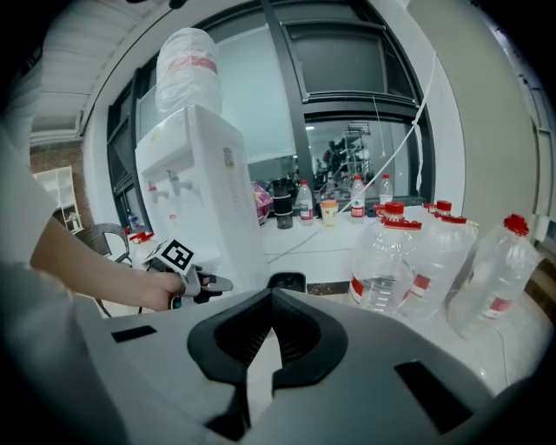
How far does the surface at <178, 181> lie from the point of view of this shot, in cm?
Approx. 26.9 centimetres.
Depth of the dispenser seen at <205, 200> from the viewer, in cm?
Approx. 28.0 centimetres.
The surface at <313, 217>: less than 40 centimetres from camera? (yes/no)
No.
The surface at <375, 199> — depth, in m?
Approx. 0.728 metres.
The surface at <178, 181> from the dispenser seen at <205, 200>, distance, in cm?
Approx. 9.0 centimetres.
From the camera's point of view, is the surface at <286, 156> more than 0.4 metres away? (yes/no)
Yes.
